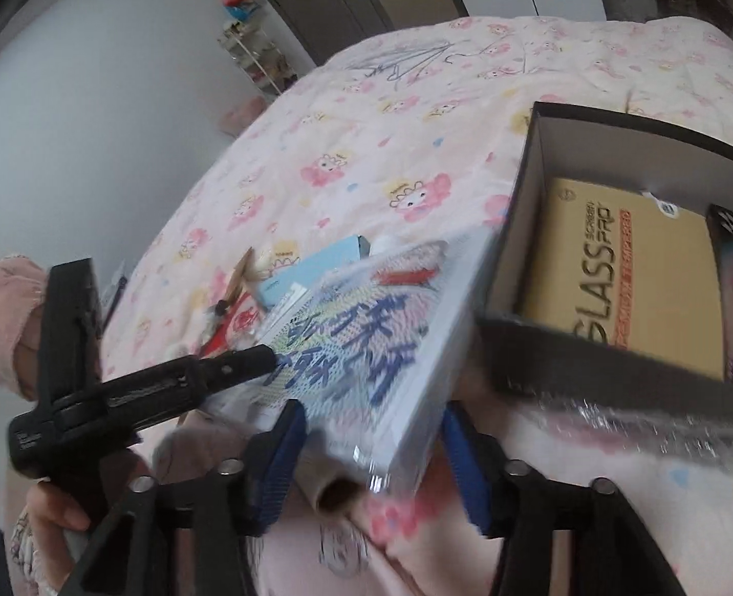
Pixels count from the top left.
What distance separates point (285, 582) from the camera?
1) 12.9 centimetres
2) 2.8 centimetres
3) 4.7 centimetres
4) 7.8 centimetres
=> 1
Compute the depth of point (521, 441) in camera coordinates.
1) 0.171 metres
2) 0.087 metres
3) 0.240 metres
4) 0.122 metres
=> 1
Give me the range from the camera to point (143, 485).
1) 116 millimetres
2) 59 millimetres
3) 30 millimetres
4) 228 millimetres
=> 2
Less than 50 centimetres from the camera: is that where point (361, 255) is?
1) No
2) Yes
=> 2
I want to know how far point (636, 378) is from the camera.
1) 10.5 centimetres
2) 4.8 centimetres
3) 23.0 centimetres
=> 1
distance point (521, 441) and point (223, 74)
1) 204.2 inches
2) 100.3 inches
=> 2
